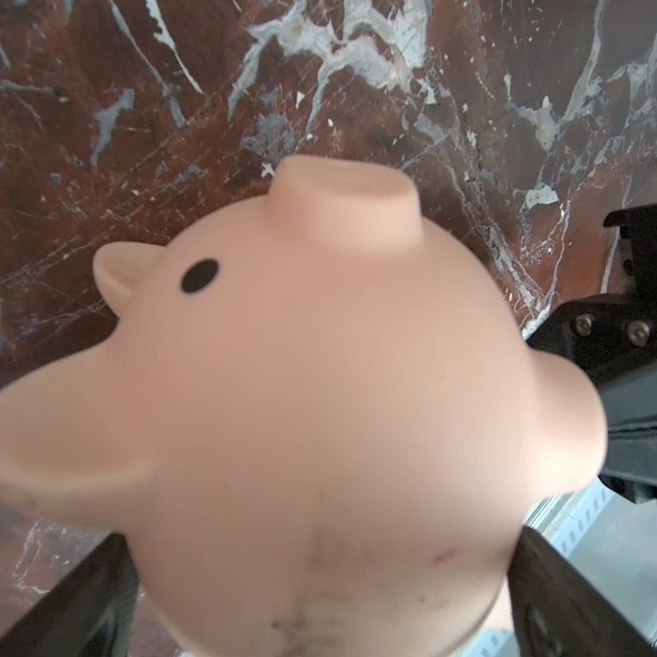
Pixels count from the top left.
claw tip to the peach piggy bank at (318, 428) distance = 4.7 centimetres.
